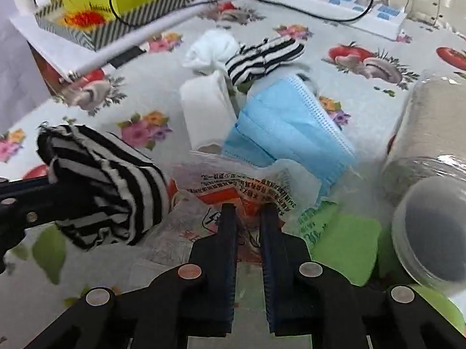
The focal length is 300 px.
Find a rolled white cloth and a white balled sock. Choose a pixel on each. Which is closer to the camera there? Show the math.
Rolled white cloth: at (206, 109), depth ≈ 25.3 cm
White balled sock: at (211, 51), depth ≈ 28.6 cm
Compare the depths: 25.3 < 28.6
Closer to the camera: rolled white cloth
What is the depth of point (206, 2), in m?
0.506
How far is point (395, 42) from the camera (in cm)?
38.3
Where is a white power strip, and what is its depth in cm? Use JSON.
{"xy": [334, 3], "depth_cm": 42.2}
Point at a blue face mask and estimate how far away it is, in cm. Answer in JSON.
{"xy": [286, 128], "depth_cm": 18.9}
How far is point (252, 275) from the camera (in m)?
0.125
